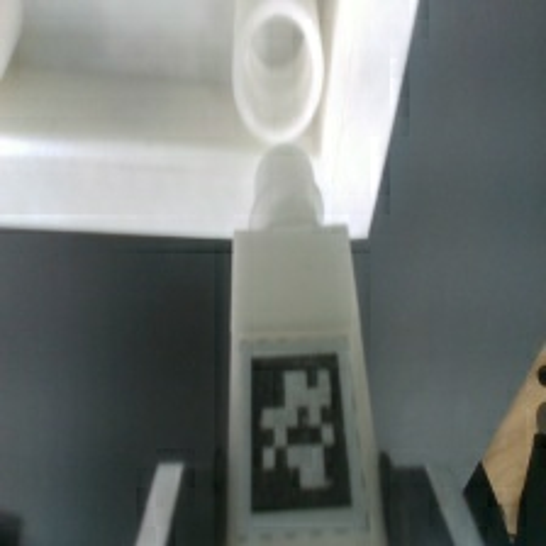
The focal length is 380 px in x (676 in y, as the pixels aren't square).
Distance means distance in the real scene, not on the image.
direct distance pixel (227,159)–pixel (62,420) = 19.9 centimeters
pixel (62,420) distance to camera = 27.8 centimeters
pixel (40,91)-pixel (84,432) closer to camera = pixel (40,91)
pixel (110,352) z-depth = 24.9 centimeters
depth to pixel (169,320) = 23.9 centimeters
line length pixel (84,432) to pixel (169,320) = 10.3 centimeters
